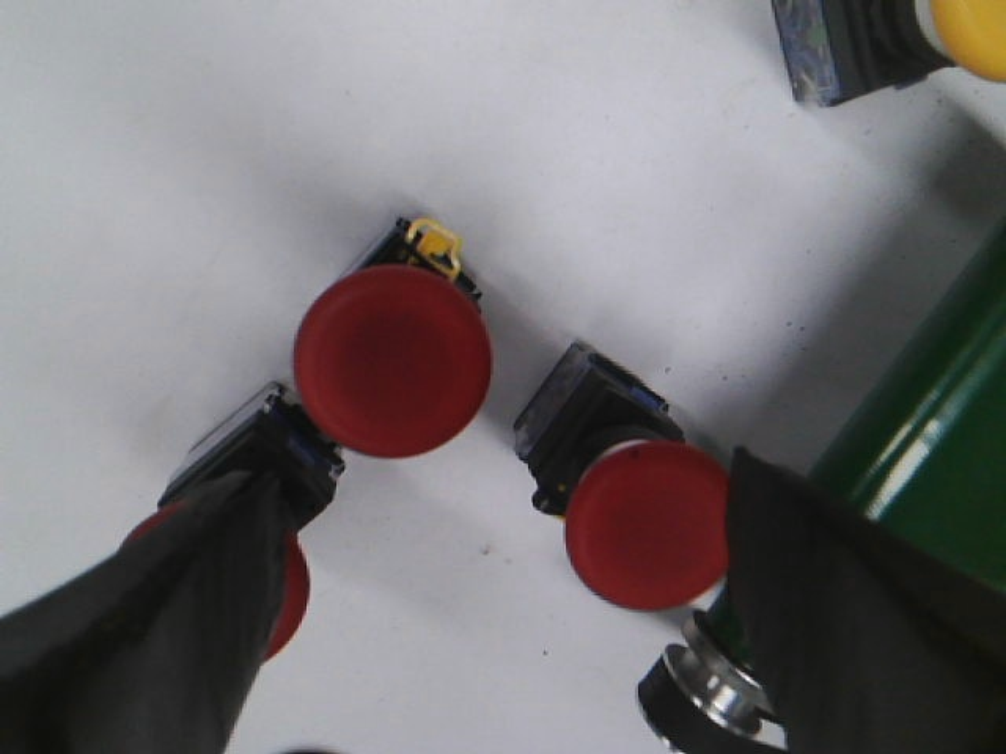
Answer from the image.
Suppose the picture is spun 180°: on which side of the red button seen at 393,357 does the yellow button seen at 983,38 land, right or left? Answer: Left
Which way would a fan aimed from the yellow button seen at 983,38 at the red button seen at 393,357 push the air, right or left as seen by the camera? Answer: Left
Looking from the bottom of the picture upward, is the red button seen at 393,357 seen later than the yellow button seen at 983,38? Answer: No
Turn the image a quarter turn anticlockwise: which of the yellow button seen at 983,38 or the red button seen at 393,357 is then nearer the left-hand edge? Answer: The yellow button
